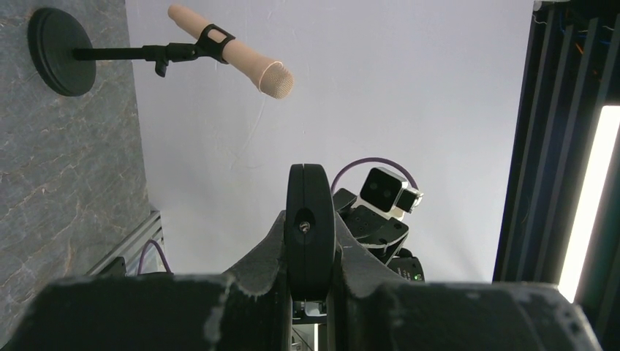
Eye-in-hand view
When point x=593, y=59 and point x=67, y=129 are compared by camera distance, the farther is point x=593, y=59.
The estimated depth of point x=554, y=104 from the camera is 2.17 meters.
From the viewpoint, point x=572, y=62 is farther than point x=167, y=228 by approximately 1.33 meters.
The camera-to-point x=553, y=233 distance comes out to 2.17 meters.
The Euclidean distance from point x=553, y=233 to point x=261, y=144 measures 2.32 meters.
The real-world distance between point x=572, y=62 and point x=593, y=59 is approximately 0.11 meters.
